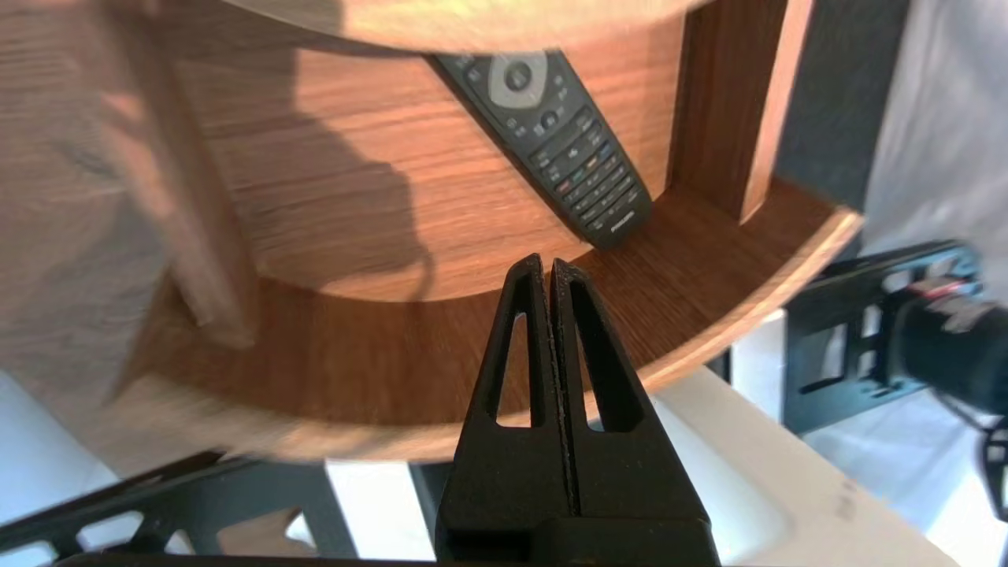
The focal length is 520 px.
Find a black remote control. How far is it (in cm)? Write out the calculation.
Location: (523, 89)
Opposite edges: (512, 161), (589, 97)
Apparent size = √((589 - 512)² + (161 - 97)²) = 100 px
True size ≈ 5.0 cm
Depth = focal length · true size / apparent size = 520 · 5.0 / 100 = 26.0 cm
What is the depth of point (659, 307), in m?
0.279
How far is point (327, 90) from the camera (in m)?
0.237
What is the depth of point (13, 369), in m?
0.723
